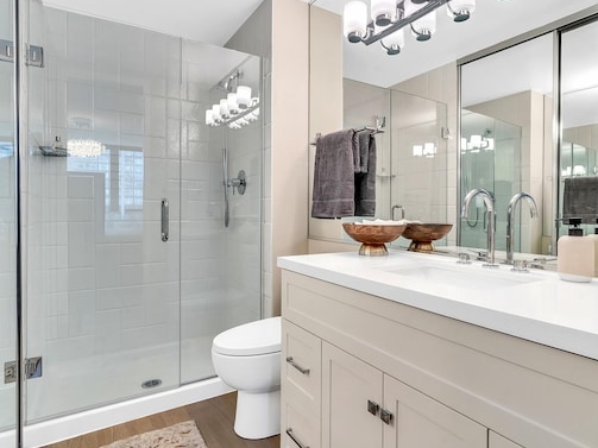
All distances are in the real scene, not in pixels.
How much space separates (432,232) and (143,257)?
178cm

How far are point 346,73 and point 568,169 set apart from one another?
4.28 ft

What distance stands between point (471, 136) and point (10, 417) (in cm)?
217

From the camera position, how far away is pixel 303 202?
2.29 m

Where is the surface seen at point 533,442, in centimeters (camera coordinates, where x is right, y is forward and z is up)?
(44, 66, -41)

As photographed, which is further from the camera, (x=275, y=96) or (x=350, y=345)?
(x=275, y=96)

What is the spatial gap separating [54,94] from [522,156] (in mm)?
2382

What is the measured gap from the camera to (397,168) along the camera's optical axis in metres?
1.80

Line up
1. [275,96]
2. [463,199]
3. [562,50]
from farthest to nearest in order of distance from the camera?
1. [275,96]
2. [463,199]
3. [562,50]

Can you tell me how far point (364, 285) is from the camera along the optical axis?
1074 millimetres

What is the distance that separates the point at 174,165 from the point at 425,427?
208cm

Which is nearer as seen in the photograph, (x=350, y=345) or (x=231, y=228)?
(x=350, y=345)

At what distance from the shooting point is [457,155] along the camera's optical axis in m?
1.48

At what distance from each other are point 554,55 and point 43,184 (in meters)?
2.46

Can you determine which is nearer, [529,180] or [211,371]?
[529,180]

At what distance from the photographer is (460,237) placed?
1.50 m

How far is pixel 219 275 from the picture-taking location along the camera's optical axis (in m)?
2.54

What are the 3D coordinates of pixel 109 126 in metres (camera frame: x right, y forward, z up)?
(-1.14, 2.30, 0.59)

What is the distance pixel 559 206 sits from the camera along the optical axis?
1141 millimetres

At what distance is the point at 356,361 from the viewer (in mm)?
1108

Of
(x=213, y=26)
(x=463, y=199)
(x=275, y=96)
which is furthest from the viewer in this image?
(x=213, y=26)

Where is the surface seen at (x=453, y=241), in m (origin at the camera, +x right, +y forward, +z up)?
(0.66, 1.53, -0.08)

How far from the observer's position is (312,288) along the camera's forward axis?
4.43 feet
